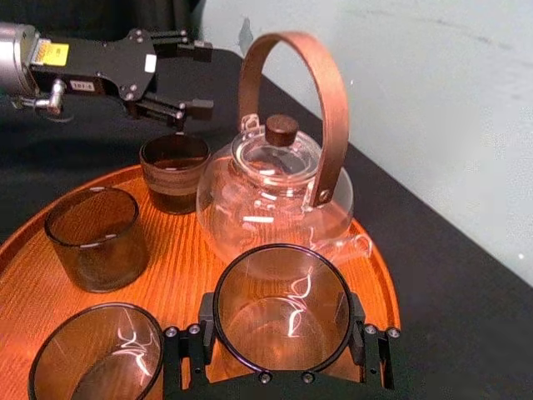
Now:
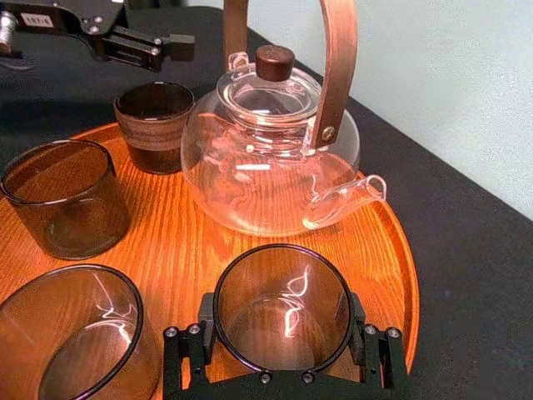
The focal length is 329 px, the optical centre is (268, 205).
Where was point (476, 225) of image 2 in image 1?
[460, 272]
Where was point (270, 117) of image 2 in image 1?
[275, 178]
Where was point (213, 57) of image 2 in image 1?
[226, 100]
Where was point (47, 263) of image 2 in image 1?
[75, 294]
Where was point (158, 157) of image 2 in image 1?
[176, 200]
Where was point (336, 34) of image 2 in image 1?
[332, 122]
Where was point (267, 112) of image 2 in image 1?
[273, 173]
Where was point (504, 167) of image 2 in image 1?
[487, 219]
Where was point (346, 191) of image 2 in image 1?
[338, 244]
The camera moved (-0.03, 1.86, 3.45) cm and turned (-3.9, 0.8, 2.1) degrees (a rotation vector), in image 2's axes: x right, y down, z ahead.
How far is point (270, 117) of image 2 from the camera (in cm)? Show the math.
Same point in image 1: (275, 178)
Lens distortion: small
Without the rotation = (275, 178) rotated by (3.9, -0.8, -2.1) degrees = (269, 155)
Shift in y = 155 - 117 = 38 px
Pixels from centre = 155 - 205 = -50 px
Depth = (focal length * move down - pixels from centre * move ahead) / shift = (329 * 1.86 - (-50) * 3.45) / 38 = (611.94 - (-172.5)) / 38 = 784.44 / 38 = 20.6 cm
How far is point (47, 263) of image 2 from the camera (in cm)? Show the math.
Same point in image 1: (75, 294)
Lens distortion: small
Without the rotation = (75, 294) rotated by (3.9, -0.8, -2.1) degrees = (75, 278)
Shift in x = 75 - 47 = 28 px
Pixels from centre = 75 - 268 = -193 px
Depth = (focal length * move right - pixels from centre * move ahead) / shift = (329 * (-0.03) - (-193) * 3.45) / 28 = (-9.87 - (-665.85)) / 28 = 655.98 / 28 = 23.4 cm
